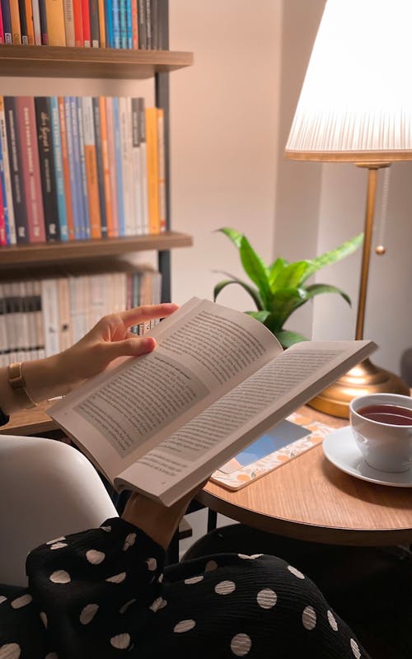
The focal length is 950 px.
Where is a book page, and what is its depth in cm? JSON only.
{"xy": [242, 418], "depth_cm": 73.2}
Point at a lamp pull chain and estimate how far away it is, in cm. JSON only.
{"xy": [383, 214], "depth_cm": 123.1}
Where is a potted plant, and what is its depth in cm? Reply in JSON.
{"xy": [283, 283], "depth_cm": 107.6}
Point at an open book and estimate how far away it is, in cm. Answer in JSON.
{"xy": [196, 399], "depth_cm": 77.9}
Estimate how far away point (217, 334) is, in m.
0.817
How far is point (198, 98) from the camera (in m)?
1.244
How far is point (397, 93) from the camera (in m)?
0.899
